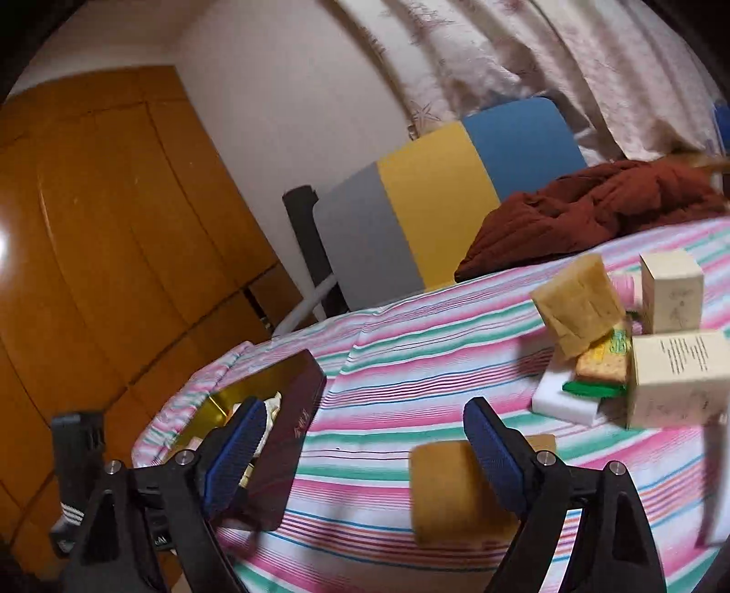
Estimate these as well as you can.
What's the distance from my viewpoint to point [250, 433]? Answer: 9.1 cm
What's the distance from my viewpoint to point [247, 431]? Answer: 8.9 cm
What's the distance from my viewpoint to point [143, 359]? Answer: 84.5 cm
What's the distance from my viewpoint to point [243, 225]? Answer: 145.8 cm
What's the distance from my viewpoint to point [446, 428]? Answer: 23.7 cm
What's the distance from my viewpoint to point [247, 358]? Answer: 77.2 cm
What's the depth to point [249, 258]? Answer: 145.1 cm
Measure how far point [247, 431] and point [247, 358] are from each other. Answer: 75.1 cm
